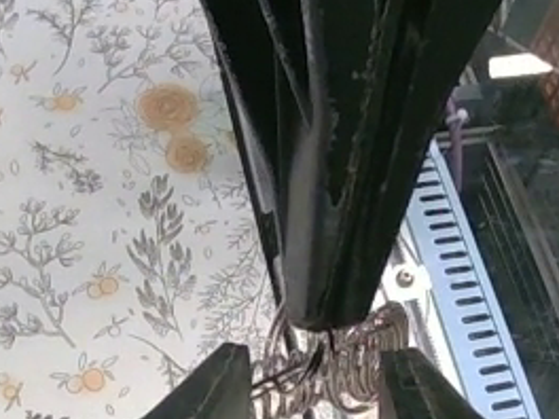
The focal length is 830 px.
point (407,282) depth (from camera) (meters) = 0.50
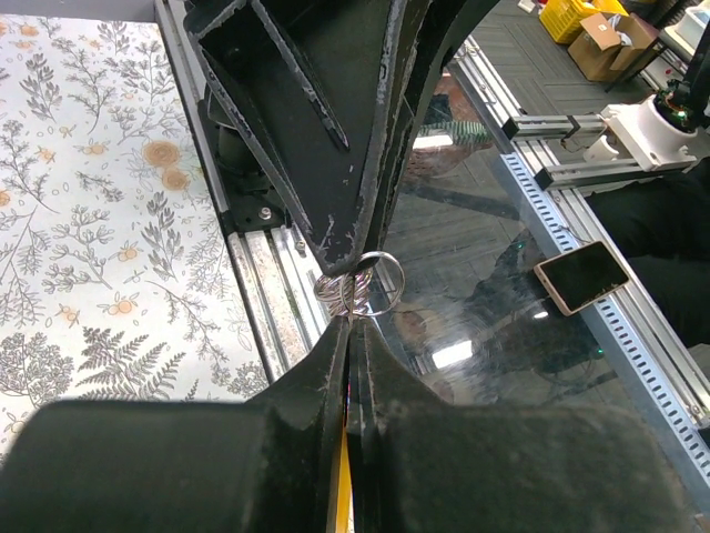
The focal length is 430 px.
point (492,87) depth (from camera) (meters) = 0.81
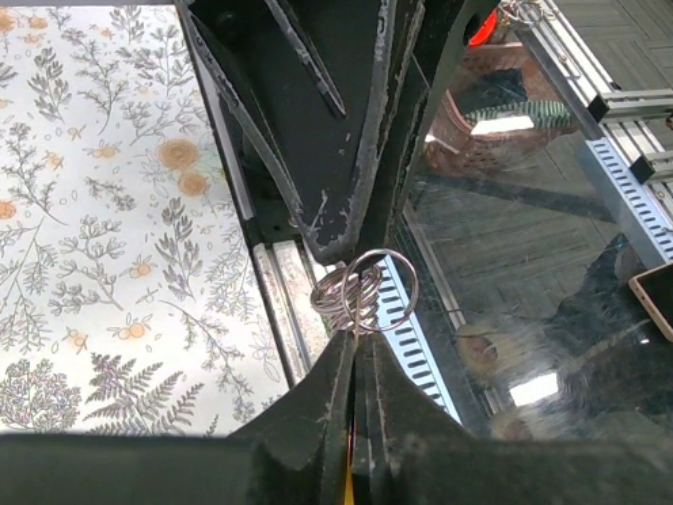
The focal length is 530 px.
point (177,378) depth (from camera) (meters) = 0.43
